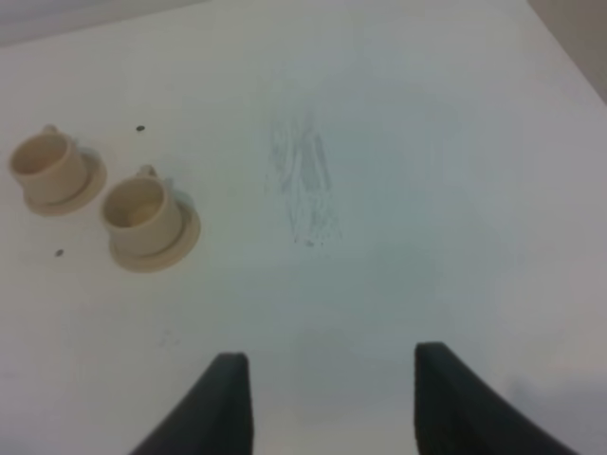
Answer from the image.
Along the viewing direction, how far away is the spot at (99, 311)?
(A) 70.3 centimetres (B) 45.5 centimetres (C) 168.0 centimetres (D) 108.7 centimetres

B

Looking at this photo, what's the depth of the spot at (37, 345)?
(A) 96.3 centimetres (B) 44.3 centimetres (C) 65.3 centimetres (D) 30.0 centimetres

B

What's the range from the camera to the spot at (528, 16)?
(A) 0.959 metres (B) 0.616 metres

B

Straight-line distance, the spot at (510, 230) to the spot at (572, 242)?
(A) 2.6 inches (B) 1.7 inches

B

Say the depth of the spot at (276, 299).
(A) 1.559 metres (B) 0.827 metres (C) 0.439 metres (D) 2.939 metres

C

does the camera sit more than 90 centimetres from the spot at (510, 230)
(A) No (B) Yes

A

